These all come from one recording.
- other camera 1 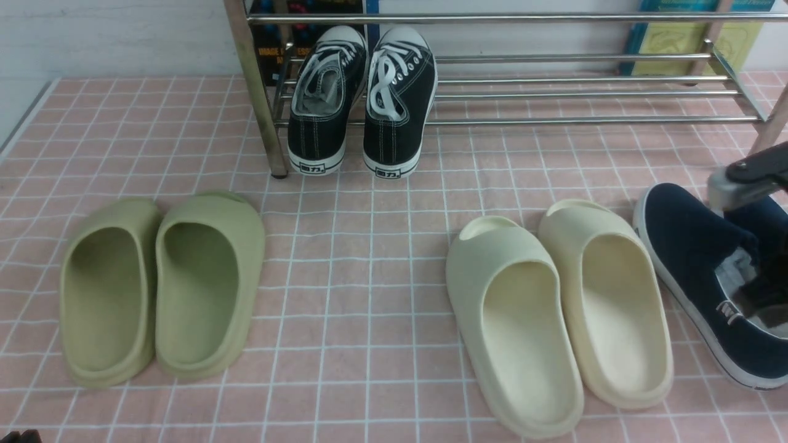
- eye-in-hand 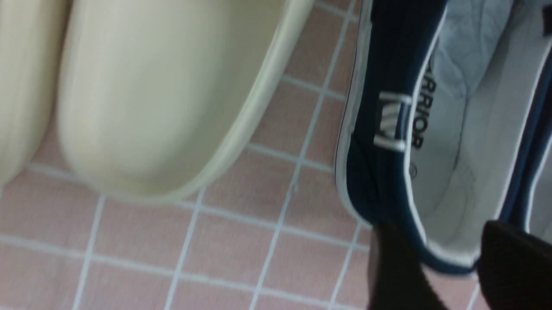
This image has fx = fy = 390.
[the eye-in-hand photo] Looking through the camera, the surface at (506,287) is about 10.0 centimeters away.
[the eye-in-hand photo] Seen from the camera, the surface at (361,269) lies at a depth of 25.3 centimeters.
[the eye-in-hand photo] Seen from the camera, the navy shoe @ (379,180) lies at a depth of 17.4 centimeters.
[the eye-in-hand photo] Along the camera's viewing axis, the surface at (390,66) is 17.4 centimeters out.
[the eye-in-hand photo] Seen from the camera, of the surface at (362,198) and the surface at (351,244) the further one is the surface at (351,244).
